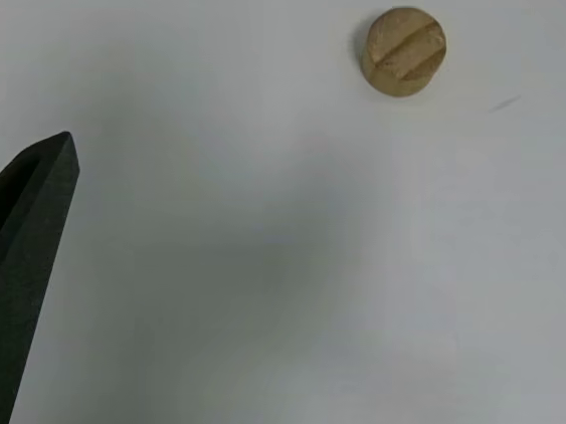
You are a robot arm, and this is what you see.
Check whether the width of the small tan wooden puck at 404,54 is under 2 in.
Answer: yes
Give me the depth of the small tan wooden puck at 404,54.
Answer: ~26 cm
